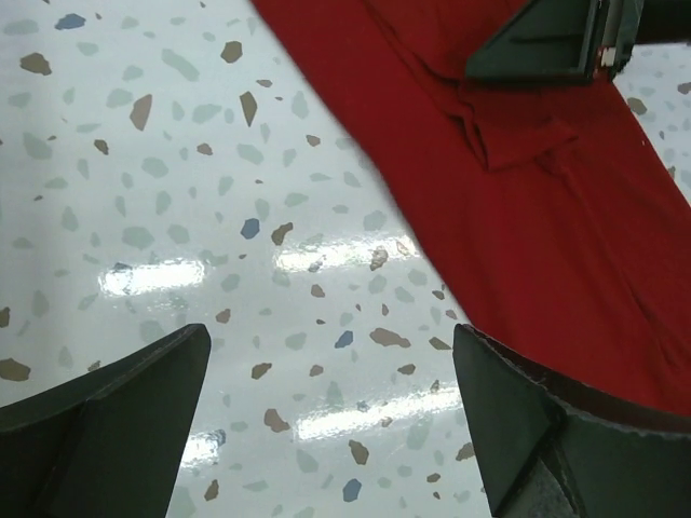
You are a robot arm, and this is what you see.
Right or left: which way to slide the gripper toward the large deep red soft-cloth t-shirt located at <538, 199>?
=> right
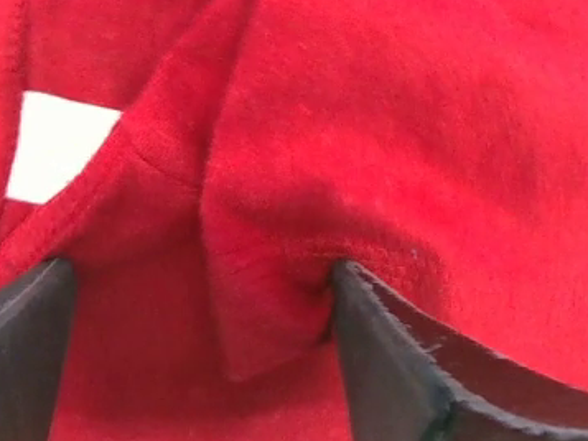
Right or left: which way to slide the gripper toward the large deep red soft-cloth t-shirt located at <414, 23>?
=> right
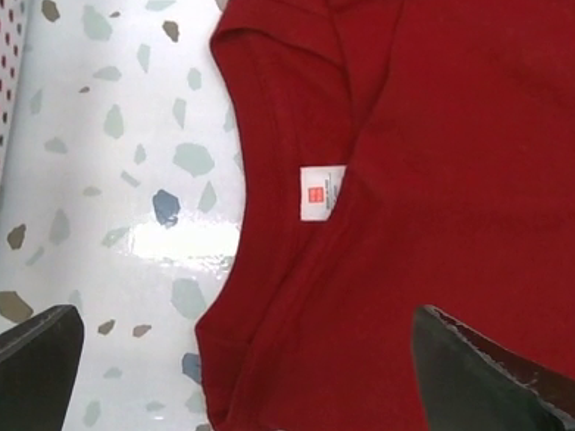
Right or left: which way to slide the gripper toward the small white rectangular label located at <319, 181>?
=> right
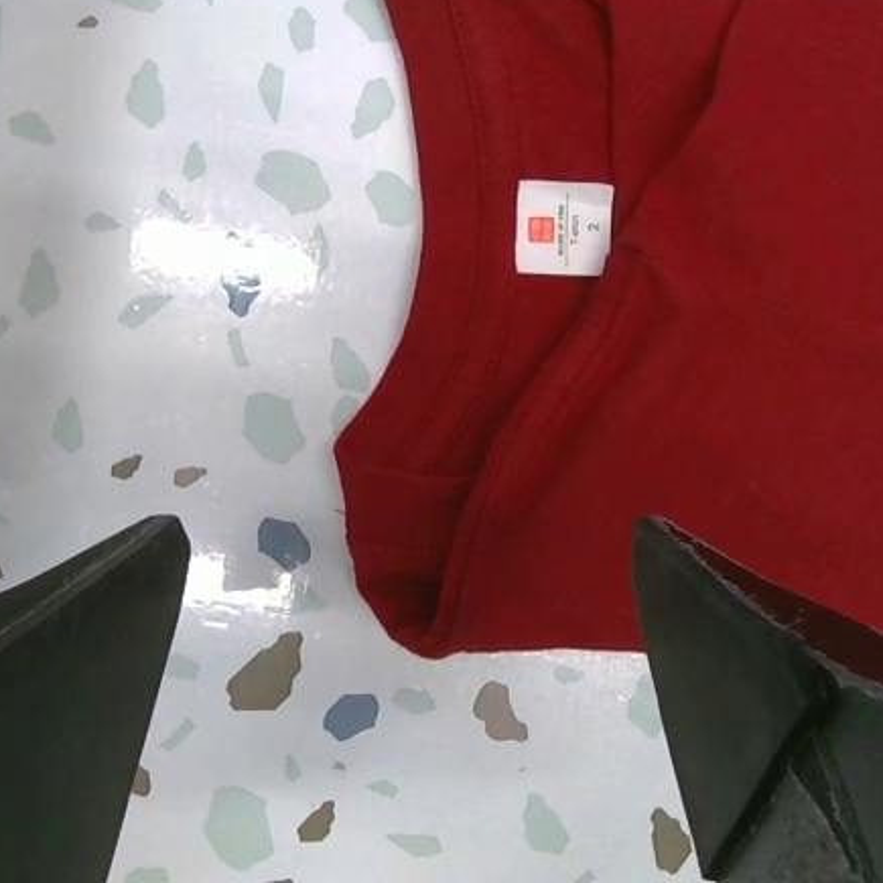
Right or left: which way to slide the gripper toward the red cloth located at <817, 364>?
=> right
